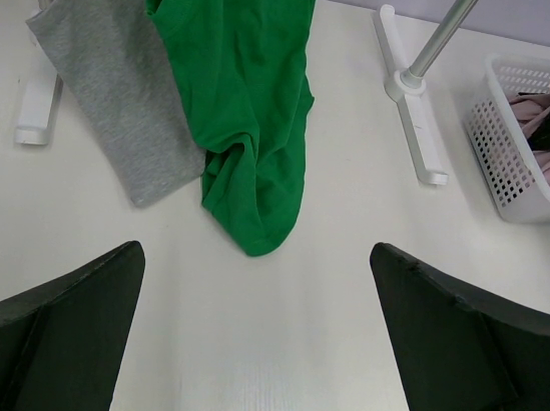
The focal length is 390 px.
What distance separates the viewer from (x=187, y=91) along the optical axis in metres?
0.38

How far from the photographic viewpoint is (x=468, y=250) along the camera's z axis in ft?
1.70

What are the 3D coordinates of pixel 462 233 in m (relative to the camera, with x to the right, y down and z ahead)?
(0.252, 0.038, 0.529)

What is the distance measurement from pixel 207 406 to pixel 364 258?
237 mm

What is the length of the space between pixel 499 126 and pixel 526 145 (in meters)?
0.06

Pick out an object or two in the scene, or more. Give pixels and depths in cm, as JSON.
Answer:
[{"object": "white basket", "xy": [506, 164], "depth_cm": 52.9}, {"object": "table", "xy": [275, 349], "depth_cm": 39.3}]

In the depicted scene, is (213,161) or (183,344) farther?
(213,161)

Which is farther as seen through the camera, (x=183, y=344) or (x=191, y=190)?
(x=191, y=190)

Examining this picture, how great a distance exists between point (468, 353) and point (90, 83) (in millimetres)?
429

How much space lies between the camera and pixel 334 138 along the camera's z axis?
1.796 ft

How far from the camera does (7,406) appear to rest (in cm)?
7.0

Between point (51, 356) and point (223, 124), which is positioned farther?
point (223, 124)

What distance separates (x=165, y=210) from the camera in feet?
1.41

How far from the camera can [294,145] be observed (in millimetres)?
498

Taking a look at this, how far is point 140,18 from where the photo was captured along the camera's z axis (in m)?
0.38

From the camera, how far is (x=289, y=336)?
0.40 metres

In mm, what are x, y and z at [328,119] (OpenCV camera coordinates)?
(76, -124, 561)

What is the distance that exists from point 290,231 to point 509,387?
38.4 cm
